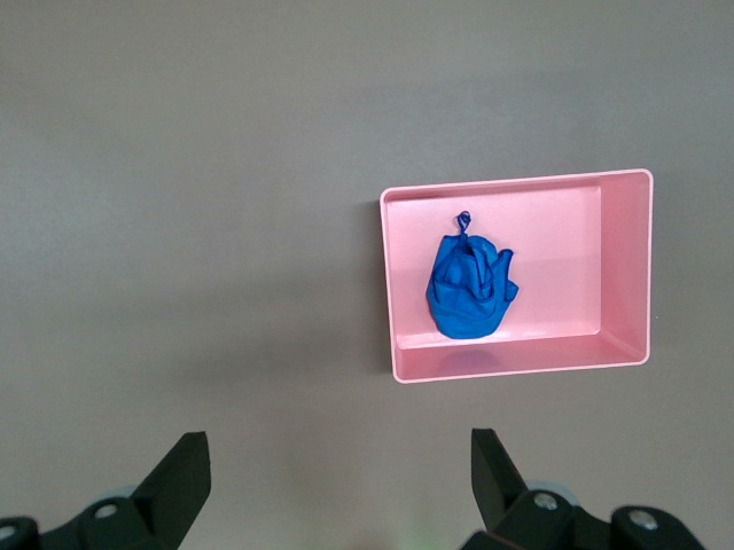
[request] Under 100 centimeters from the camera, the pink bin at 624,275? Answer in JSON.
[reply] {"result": true}
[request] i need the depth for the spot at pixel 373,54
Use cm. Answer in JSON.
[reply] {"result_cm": 57.9}
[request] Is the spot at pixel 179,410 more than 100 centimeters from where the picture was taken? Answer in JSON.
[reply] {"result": false}
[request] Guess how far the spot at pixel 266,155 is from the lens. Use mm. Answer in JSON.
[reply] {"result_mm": 602}
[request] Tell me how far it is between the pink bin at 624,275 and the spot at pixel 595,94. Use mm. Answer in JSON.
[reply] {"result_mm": 244}
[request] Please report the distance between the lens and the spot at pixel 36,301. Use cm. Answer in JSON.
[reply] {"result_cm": 63.8}
